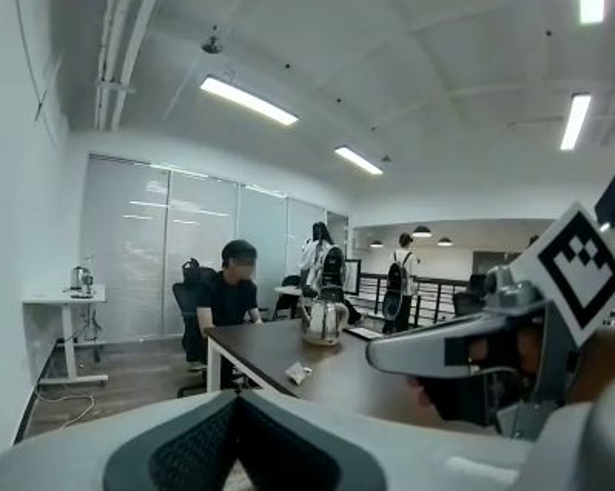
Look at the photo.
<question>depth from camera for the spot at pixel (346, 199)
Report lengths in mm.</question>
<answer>5820</answer>
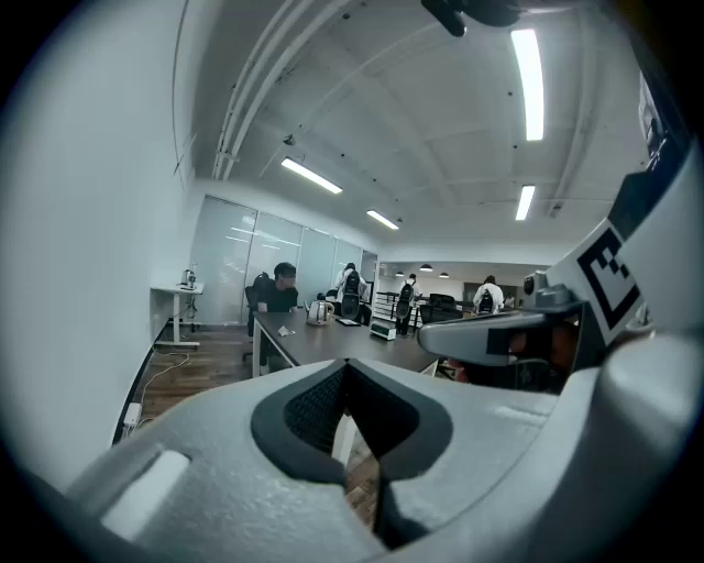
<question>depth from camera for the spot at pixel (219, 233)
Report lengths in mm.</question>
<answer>2609</answer>
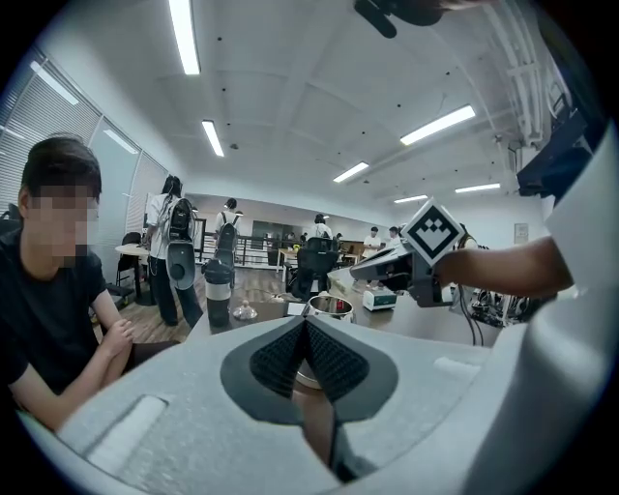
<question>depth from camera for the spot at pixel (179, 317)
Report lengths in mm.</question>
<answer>1425</answer>
